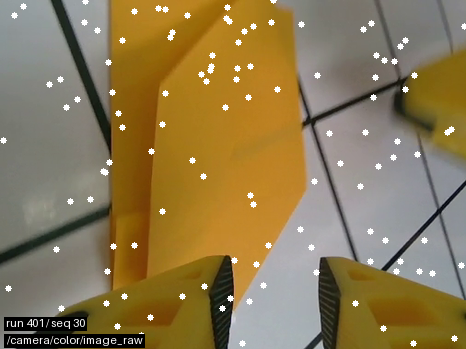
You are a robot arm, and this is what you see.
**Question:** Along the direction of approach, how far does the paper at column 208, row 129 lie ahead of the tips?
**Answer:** 6.8 centimeters

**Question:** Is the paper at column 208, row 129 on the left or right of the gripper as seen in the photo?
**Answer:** Left

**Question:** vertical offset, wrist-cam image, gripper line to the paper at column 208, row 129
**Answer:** 0.9 centimeters up

